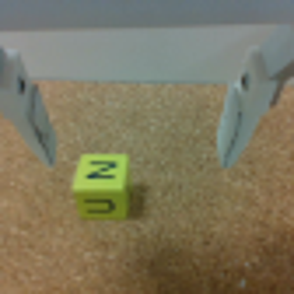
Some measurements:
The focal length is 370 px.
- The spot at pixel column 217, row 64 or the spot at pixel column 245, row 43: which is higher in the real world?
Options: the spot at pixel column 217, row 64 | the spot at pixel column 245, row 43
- the spot at pixel column 245, row 43
